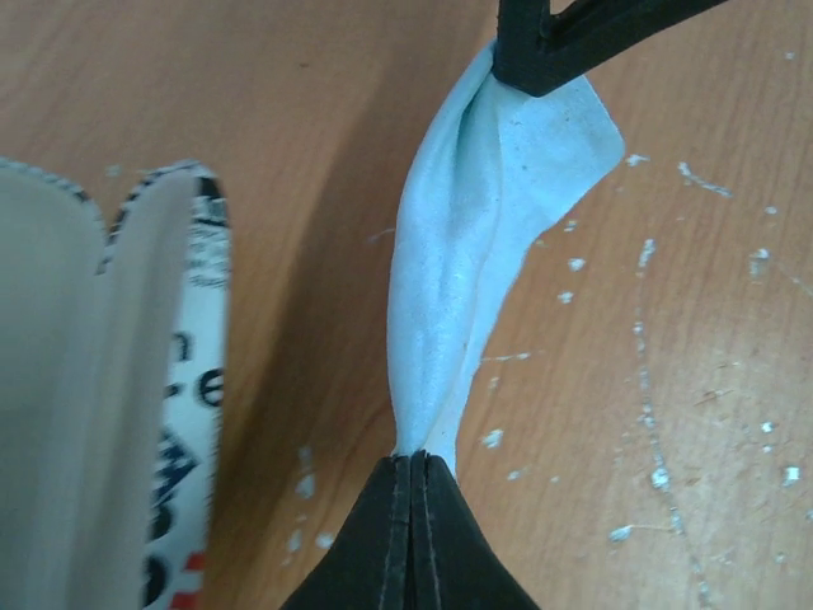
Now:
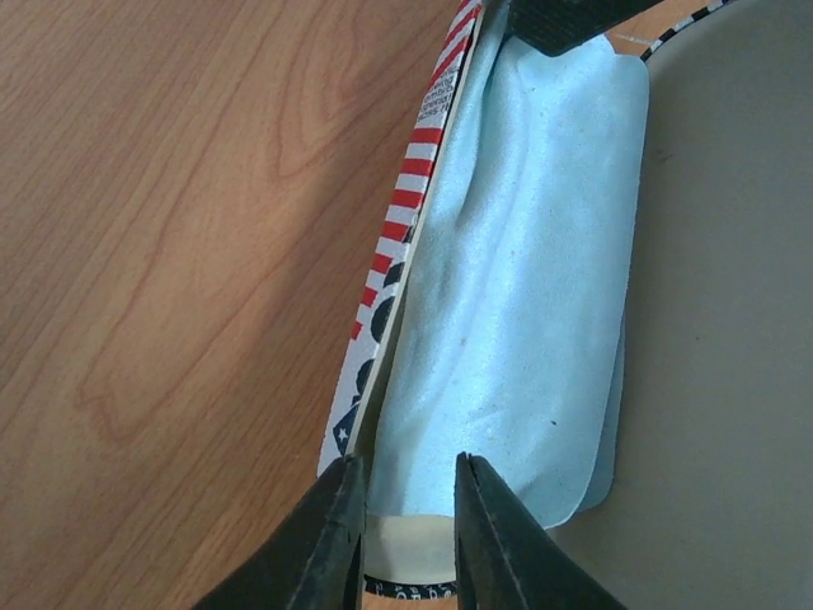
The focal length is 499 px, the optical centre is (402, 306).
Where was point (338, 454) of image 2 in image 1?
on the gripper
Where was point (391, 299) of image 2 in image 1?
moved
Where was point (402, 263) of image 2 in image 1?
moved
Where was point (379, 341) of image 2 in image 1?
moved
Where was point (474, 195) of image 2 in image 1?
moved
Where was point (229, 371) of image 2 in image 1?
out of view
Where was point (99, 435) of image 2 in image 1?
out of view
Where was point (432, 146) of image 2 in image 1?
moved
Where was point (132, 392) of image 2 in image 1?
out of view
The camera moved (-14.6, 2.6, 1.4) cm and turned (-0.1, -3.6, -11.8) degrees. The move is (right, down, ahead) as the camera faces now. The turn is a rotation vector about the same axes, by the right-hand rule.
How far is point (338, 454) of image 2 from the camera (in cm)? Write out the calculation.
Match in image 1: it moves with the camera, so can't triangulate
Estimated depth: about 9.3 cm
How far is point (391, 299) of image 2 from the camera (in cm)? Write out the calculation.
Match in image 1: it moved, so can't triangulate
Estimated depth: about 9.6 cm
